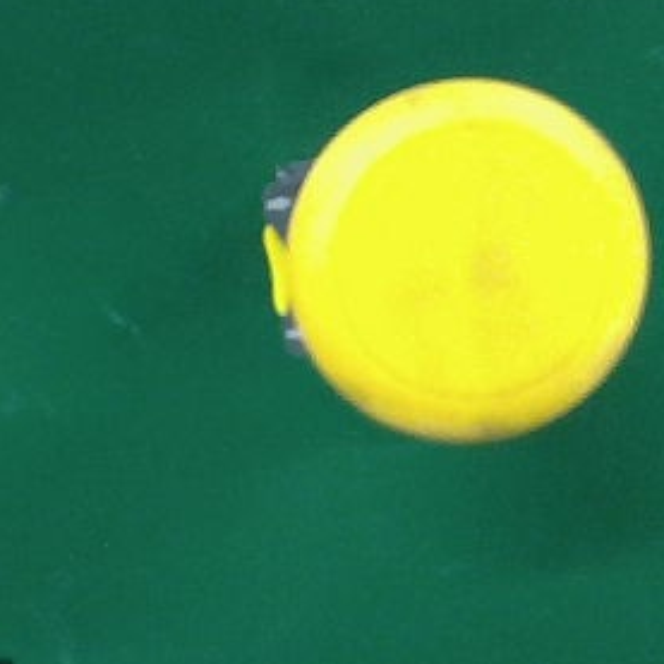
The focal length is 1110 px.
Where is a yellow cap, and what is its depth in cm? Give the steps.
Location: (461, 272)
Edges: (322, 151), (612, 369)
Apparent size = √((612 - 322)² + (369 - 151)²) = 363 px
Actual size ≈ 4.4 cm
Distance from the camera = focal length · actual size / apparent size = 1110 · 4.4 / 363 = 13.5 cm
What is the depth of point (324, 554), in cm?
19.3
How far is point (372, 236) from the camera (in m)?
0.132
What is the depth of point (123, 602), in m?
0.192
